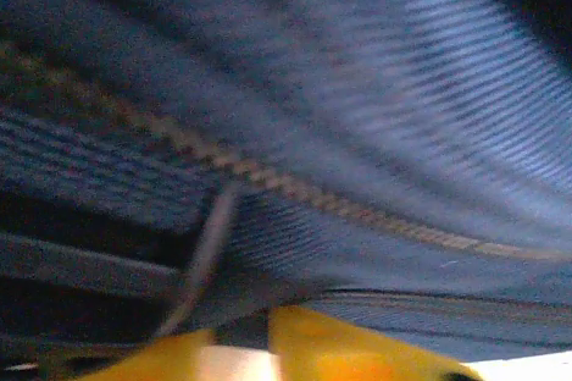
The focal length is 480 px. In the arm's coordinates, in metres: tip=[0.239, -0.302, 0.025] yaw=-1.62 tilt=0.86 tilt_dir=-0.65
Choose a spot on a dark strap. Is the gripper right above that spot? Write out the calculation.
Dark strap: pixel (22, 249)
Spot straight below the gripper: (240, 325)
Gap right in the image ≈ -0.045 m
Gap up in the image ≈ 0.014 m
Image right, in the arm's axes = (cos(yaw), sin(yaw)) = (cos(-1.62), sin(-1.62)) = (-0.049, -0.999)
Image up, in the arm's axes = (-sin(yaw), cos(yaw)) = (0.999, -0.049)
Move = gap right × image right + gap up × image up = -0.045 × (-0.049, -0.999) + 0.014 × (0.999, -0.049) = (0.016, 0.044) m
Goal = tip + move = (0.239, -0.302) + (0.016, 0.044) = (0.255, -0.258) m
Distance to move = √(0.016² + 0.044²) = 0.047 m
Lined up (within 0.02 m)? 0.047 ≥ 0.02, so no
